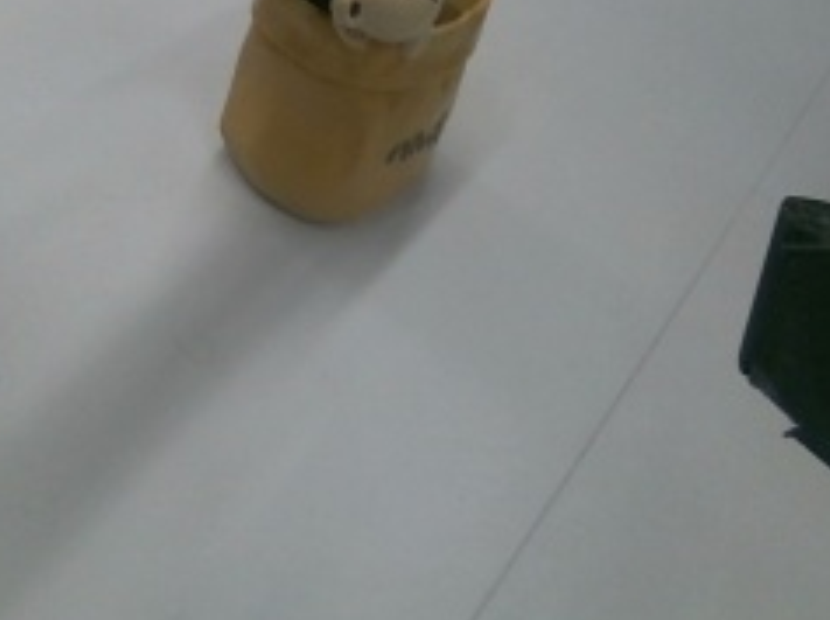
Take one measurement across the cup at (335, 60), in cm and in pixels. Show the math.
Real size ≈ 7.0 cm
Endpoints: (250, 35), (455, 96)
Size in the image = √((455 − 250)² + (96 − 35)²) = 214 px
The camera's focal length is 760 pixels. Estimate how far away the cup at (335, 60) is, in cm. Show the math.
Distance from the camera = focal length × real size / size in the image = 760 × 7.0 / 214 = 24.9 cm
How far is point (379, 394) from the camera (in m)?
0.24
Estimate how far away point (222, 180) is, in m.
0.28
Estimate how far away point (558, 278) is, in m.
0.28
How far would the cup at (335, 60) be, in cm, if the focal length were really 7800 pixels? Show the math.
Distance from the camera = focal length × real size / size in the image = 7800 × 7.0 / 214 = 255.1 cm
